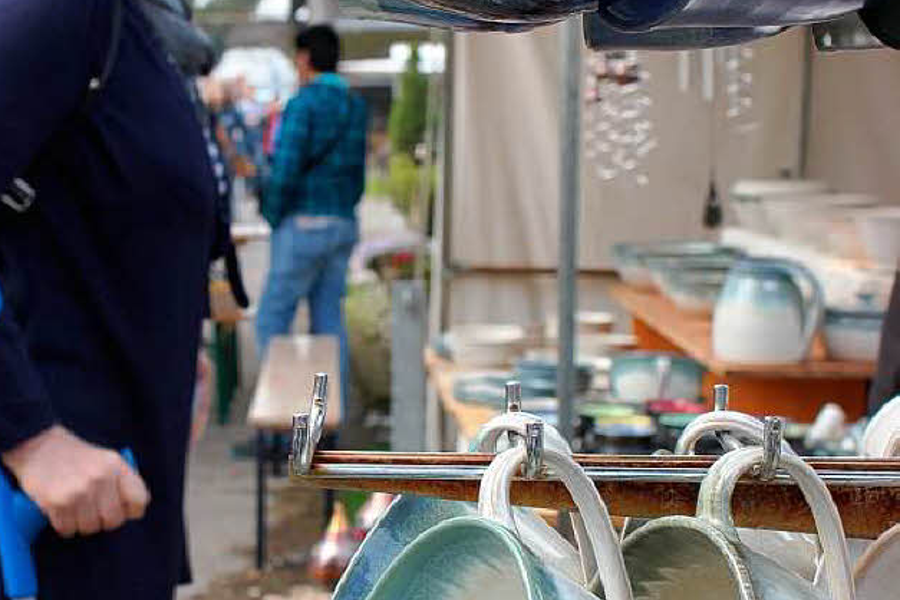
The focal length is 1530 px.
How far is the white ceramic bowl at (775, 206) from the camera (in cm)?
395.7
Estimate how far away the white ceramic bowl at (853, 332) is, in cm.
289.5
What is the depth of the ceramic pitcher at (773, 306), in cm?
287.4
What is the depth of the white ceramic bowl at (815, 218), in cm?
353.1
